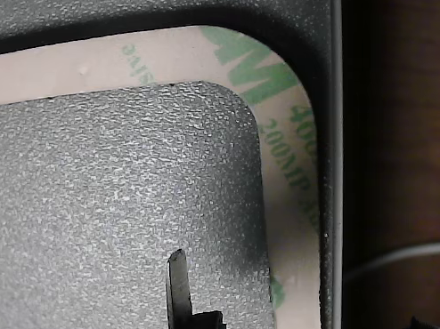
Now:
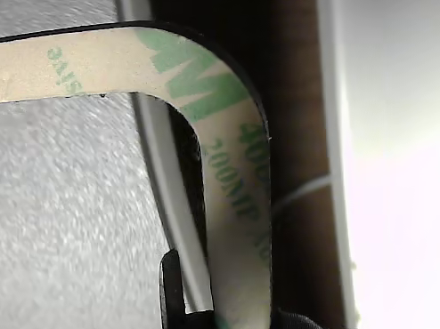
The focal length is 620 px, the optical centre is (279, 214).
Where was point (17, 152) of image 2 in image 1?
[180, 217]
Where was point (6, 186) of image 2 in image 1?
[156, 251]
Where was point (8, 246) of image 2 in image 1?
[139, 313]
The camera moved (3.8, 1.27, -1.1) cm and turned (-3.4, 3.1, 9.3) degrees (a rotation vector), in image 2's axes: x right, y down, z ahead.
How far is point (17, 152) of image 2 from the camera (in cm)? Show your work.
Same point in image 1: (180, 217)
Lens distortion: too large to triangulate
Estimated depth ≈ 14.2 cm
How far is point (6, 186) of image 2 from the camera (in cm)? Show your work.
Same point in image 1: (156, 251)
Lens distortion: too large to triangulate
Estimated depth ≈ 14.8 cm
